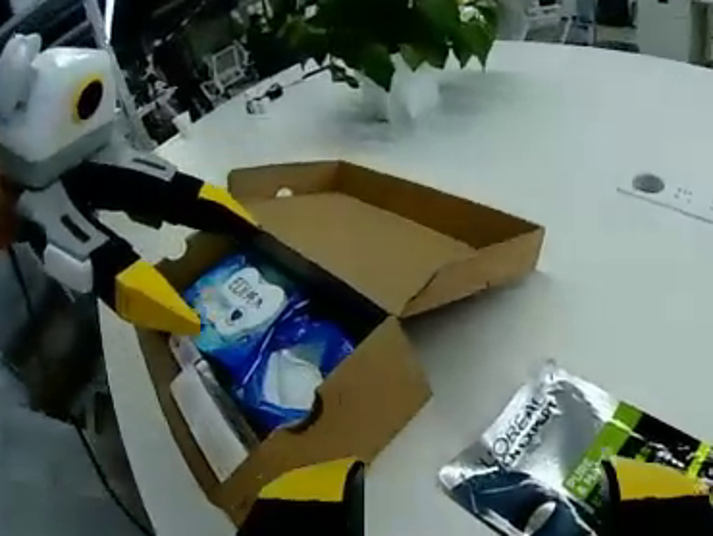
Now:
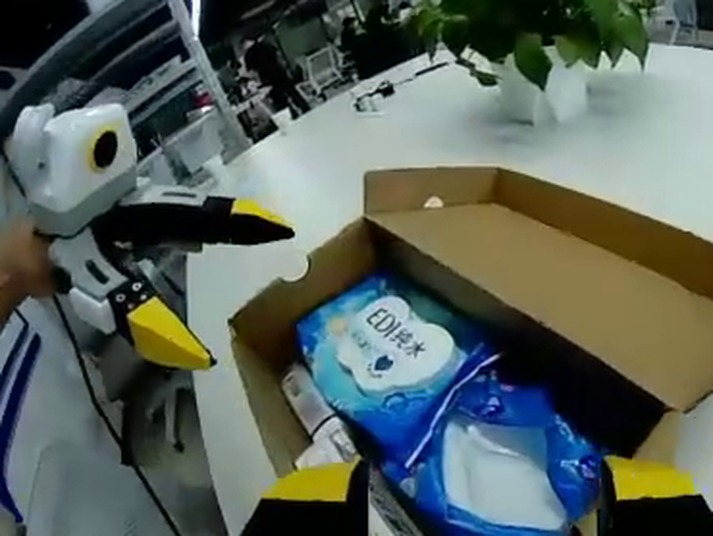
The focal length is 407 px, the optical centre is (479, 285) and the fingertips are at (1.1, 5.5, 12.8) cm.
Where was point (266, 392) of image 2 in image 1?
[157, 349]
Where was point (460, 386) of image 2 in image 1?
[279, 323]
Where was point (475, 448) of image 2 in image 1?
[285, 363]
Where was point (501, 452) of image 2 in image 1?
[301, 363]
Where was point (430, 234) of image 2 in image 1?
[273, 216]
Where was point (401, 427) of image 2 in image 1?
[242, 356]
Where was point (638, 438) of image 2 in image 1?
[363, 336]
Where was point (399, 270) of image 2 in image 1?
[256, 248]
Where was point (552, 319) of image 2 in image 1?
[332, 266]
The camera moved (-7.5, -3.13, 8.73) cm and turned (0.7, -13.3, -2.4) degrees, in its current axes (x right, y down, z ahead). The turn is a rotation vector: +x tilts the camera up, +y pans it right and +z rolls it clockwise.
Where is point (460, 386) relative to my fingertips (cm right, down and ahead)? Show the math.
In image 1: (279, 323)
Lens distortion: too large to triangulate
Depth by eye ≈ 23.5 cm
Right of the camera ≈ -1.1 cm
Down from the camera ≈ 6.0 cm
From the fingertips = (right, down, depth) − fingertips = (-1.1, 6.0, 23.5) − (1.1, 5.5, 12.8) = (-2.2, 0.5, 10.7) cm
Would closing now pinch that exact spot? no
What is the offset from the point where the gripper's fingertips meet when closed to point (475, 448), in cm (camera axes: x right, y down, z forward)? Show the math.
In image 1: (285, 363)
Lens distortion: large, but it mostly cancels out here
Corrected for the turn = (285, 363) rotated by (-0.7, 13.3, 2.4) degrees = (388, 356)
Disparity in y = 356 − 448 = -92 px
Pixels from centre = 356 − 285 = 71 px
Depth = (focal length × move down − pixels from centre × move ahead) / disparity = (407 × (-3.13) − 71 × 8.73) / (-92) = (-1273.91 − 619.83) / (-92) = -1893.74 / (-92) = 20.6 cm
Right of the camera ≈ -0.2 cm
Down from the camera ≈ 8.7 cm
From the fingertips = (right, down, depth) − fingertips = (-0.2, 8.7, 20.6) − (1.1, 5.5, 12.8) = (-1.3, 3.2, 7.8) cm
Would closing now pinch that exact spot? no
